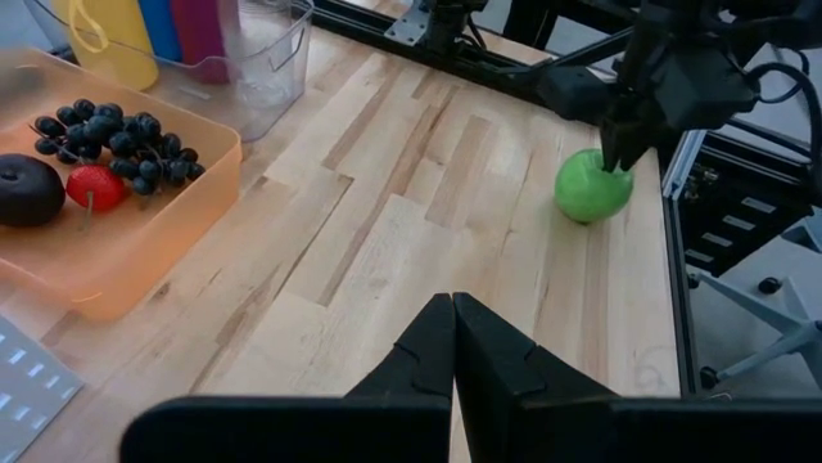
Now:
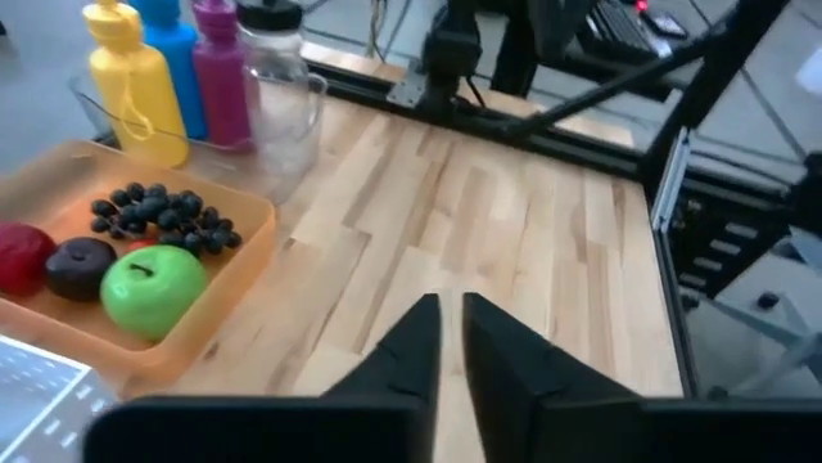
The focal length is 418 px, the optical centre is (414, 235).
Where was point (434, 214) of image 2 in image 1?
[425, 162]
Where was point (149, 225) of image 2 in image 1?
[104, 151]
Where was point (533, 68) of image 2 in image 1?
[549, 16]
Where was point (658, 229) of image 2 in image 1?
[669, 197]
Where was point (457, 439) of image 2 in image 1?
hidden
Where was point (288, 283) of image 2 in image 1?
[255, 224]
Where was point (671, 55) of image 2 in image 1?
out of view
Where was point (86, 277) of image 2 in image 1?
[18, 199]
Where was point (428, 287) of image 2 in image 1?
[411, 239]
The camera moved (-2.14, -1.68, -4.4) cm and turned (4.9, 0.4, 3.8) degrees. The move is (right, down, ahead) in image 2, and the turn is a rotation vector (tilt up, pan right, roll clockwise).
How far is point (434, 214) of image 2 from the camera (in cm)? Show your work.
In image 1: (425, 162)
Lens distortion: small
Without the rotation = (425, 162) rotated by (-4.9, -0.4, -3.8) degrees = (418, 198)
Disparity in x = 418 - 434 = -16 px
Pixels from centre = 418 - 414 = 4 px
Depth = (focal length × move right - pixels from centre × move ahead) / disparity = (418 × (-2.14) - 4 × (-4.4)) / (-16) = (-894.52 - (-17.6)) / (-16) = -876.92 / (-16) = 54.8 cm
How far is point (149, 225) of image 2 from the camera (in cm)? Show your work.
In image 1: (104, 151)
Lens distortion: small
Without the rotation = (104, 151) rotated by (-4.9, -0.4, -3.8) degrees = (99, 208)
Disparity in x = 99 - 149 = -50 px
Pixels from centre = 99 - 414 = -315 px
Depth = (focal length × move right - pixels from centre × move ahead) / disparity = (418 × (-2.14) - (-315) × (-4.4)) / (-50) = (-894.52 - 1386) / (-50) = -2280.52 / (-50) = 45.6 cm
